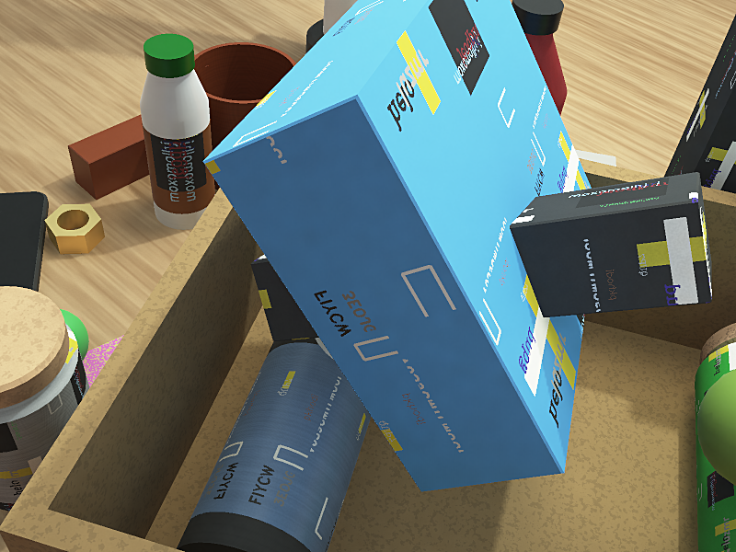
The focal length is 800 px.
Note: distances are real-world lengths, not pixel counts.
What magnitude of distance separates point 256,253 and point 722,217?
0.883 feet

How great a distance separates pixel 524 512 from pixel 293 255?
9.26 inches

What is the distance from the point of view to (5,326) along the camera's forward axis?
369 millimetres

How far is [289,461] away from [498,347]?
0.452ft

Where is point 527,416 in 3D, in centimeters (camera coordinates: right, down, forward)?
(5.8, 5.1, 29.1)

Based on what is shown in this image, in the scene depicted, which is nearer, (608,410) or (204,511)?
(204,511)

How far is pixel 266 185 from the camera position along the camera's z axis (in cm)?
26.5

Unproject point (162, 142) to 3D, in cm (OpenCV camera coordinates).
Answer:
(-13.2, -8.6, 51.8)

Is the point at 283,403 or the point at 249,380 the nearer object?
the point at 283,403

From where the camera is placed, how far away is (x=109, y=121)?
0.652 m

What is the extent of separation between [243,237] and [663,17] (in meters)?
0.622

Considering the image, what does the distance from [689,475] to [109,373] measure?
326 millimetres

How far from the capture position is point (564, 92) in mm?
498

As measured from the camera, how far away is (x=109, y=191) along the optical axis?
59.0 cm

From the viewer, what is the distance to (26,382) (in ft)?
1.152

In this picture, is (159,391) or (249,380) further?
(249,380)

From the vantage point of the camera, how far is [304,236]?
0.896 ft

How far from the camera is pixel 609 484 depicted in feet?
1.485

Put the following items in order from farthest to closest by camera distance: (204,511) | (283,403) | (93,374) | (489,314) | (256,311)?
(256,311)
(93,374)
(283,403)
(204,511)
(489,314)

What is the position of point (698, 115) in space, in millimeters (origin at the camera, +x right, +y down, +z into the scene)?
(206, -100, 500)

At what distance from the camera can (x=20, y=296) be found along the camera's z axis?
382mm

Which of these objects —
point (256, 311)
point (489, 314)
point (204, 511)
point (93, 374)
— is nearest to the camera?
point (489, 314)

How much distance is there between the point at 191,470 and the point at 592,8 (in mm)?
667
